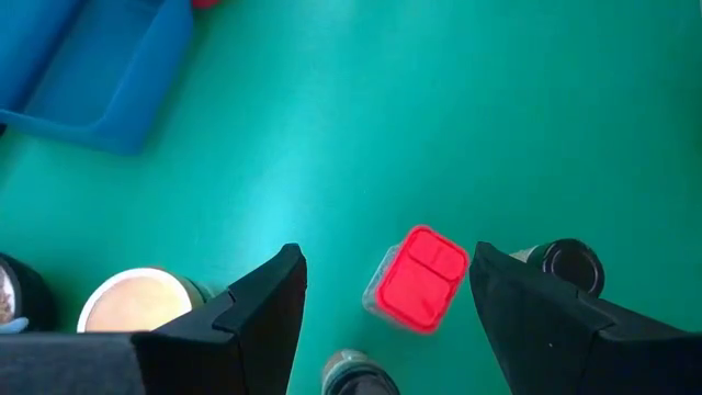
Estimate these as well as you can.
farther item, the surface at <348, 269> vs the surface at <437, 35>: surface at <437, 35>
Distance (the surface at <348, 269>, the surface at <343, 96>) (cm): 18.1
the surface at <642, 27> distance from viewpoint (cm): 45.0
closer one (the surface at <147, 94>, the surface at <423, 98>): surface at <147, 94>
